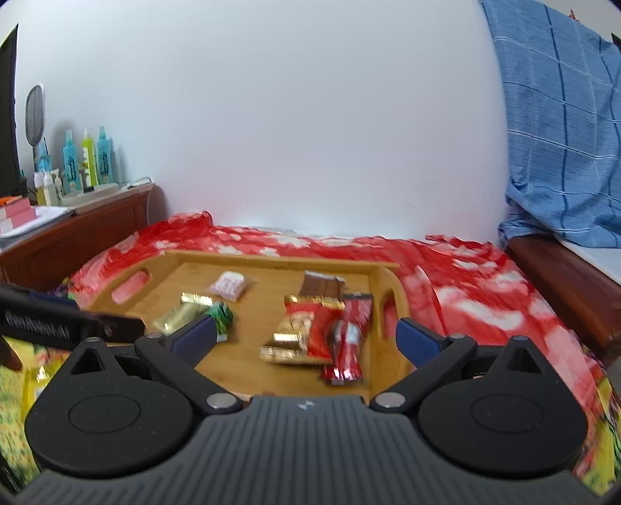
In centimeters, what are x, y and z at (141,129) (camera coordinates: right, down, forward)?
(-49.6, -35.2, 71.6)

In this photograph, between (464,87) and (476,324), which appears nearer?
(476,324)

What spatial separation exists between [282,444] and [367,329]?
0.828 feet

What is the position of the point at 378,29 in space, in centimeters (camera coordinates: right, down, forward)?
(16.2, -49.2, 50.4)

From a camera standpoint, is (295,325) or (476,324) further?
(476,324)

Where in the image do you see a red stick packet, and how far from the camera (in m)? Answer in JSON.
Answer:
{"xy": [347, 342], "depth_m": 0.240}

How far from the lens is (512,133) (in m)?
0.472

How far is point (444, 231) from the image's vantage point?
0.635 metres

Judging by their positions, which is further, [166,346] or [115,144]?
[115,144]

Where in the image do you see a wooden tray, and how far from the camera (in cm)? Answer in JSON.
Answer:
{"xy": [248, 357], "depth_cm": 25.3}

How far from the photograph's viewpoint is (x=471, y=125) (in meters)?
0.536

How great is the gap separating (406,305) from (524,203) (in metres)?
0.428

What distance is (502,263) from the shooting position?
0.479m

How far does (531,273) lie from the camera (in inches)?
16.23

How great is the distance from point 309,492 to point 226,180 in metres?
0.747

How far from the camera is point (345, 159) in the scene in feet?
2.088

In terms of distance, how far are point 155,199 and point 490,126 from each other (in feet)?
3.042

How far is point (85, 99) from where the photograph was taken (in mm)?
714

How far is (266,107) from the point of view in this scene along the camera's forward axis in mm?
630
